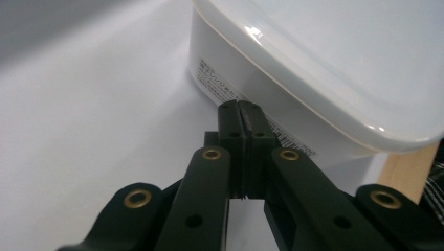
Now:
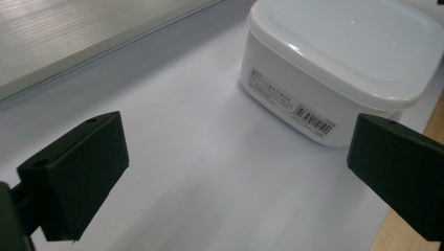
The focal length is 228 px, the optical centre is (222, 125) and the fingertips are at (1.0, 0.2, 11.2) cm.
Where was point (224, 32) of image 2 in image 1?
out of view
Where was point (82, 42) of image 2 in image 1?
out of view
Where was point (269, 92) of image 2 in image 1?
[226, 96]
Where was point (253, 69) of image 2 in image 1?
[203, 61]
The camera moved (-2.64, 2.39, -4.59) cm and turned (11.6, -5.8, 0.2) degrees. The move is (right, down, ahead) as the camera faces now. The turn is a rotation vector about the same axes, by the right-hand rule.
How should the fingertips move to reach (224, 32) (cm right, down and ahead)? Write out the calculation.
Match in image 1: out of view, so can't triangulate
Depth by eye: about 23.6 cm
Right of the camera = (x - centre x) * depth / focal length = (224 - 222) * 23.6 / 228 = 0.2 cm
Down from the camera = (y - centre y) * depth / focal length = (32 - 125) * 23.6 / 228 = -9.6 cm
Offset = (right, down, depth) - fingertips = (0.2, -9.6, 23.6) - (1.0, 0.2, 11.2) = (-0.8, -9.8, 12.4) cm
Between the fingers? no
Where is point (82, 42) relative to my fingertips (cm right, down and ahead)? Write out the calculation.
Match in image 1: out of view, so can't triangulate
Depth by eye: about 18.0 cm
Right of the camera: about -11.2 cm
Down from the camera: about -6.7 cm
Offset = (right, down, depth) - fingertips = (-11.2, -6.7, 18.0) - (1.0, 0.2, 11.2) = (-12.2, -6.9, 6.8) cm
Between the fingers? no
